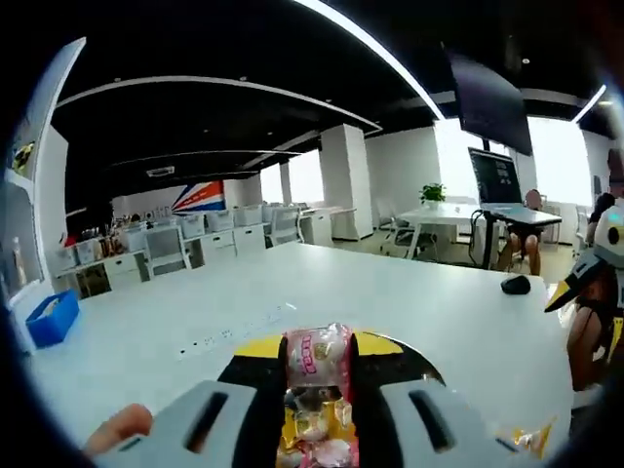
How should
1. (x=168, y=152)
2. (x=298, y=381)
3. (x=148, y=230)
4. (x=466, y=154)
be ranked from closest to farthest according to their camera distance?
1. (x=298, y=381)
2. (x=148, y=230)
3. (x=466, y=154)
4. (x=168, y=152)

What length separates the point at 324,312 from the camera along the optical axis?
0.419 meters

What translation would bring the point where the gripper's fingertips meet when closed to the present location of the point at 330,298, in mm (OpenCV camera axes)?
(28, 96, 352)

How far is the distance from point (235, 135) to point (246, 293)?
14.513ft

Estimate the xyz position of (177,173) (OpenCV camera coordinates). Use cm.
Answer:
(-464.3, -211.7, 533.4)

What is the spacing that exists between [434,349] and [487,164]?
736 millimetres

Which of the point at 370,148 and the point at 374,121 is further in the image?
the point at 370,148

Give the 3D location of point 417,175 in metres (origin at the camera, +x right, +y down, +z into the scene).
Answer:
(2.176, -1.362, 4.033)

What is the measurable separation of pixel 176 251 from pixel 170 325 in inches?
70.13

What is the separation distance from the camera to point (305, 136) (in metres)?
4.629

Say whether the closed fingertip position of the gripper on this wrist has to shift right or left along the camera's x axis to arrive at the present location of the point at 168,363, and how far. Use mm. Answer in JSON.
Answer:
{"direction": "left", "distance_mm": 266}

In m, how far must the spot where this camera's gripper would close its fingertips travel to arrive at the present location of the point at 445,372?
0.233

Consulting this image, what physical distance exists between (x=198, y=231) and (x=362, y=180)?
3404mm

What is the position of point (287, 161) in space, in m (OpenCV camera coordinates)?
(-0.974, -2.301, 5.863)

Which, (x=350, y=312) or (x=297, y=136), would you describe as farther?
(x=297, y=136)

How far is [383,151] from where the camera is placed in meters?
4.477

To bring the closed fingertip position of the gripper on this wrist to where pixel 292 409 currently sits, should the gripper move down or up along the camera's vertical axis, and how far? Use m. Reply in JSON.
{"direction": "down", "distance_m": 0.113}

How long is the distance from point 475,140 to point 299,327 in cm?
459.0

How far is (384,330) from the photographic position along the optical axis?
0.330 meters

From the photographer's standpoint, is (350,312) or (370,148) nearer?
(350,312)

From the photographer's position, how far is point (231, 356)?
0.282 m

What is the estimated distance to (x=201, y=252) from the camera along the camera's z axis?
194.7 centimetres

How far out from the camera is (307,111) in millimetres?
3343

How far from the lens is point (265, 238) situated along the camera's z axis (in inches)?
101.03

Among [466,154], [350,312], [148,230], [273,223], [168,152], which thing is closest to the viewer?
[350,312]

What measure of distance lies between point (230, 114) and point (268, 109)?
69.0 centimetres

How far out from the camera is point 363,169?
423.1 centimetres
